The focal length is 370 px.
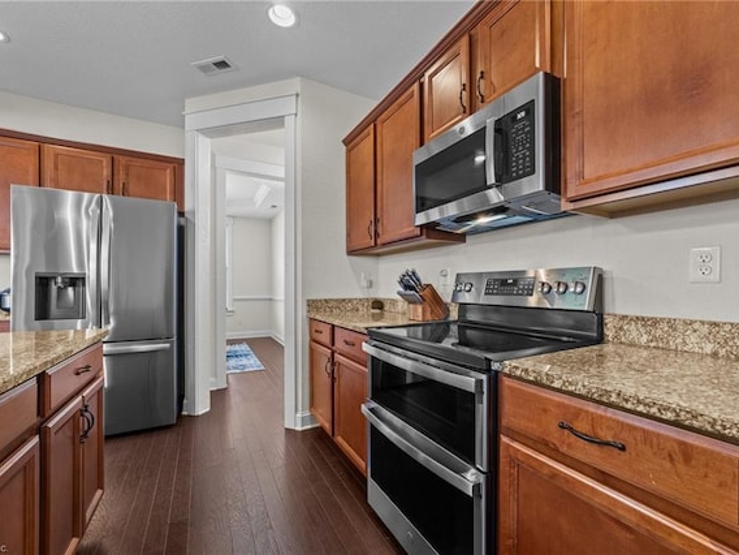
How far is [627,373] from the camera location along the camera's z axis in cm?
90

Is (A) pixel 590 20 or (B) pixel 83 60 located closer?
(A) pixel 590 20

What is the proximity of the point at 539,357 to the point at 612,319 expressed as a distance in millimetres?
494

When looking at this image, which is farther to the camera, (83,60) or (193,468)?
(83,60)

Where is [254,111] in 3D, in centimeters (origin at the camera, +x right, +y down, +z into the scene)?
(-93, -134, 300)

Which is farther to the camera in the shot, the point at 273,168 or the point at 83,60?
the point at 273,168

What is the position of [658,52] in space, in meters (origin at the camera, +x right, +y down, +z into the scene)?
(0.80, -0.62, 0.99)

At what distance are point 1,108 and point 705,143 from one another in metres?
4.57

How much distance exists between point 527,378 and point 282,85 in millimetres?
2881

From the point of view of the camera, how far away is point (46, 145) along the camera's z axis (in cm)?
307

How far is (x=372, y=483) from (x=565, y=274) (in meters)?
1.28

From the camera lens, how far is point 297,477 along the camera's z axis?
6.89ft

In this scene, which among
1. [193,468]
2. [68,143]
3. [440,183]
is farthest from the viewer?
[68,143]

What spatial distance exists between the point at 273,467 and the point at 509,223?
6.39 feet

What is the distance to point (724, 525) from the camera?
622mm

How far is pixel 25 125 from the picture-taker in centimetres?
318

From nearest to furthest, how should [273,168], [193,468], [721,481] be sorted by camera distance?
[721,481] < [193,468] < [273,168]

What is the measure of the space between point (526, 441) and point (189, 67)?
316 cm

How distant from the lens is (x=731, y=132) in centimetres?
86

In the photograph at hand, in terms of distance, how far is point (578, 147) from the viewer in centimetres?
121

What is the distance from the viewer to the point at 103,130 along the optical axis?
343 centimetres

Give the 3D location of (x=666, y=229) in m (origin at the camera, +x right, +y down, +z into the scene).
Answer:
(1.02, -0.16, 1.23)

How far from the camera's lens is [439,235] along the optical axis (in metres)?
2.10
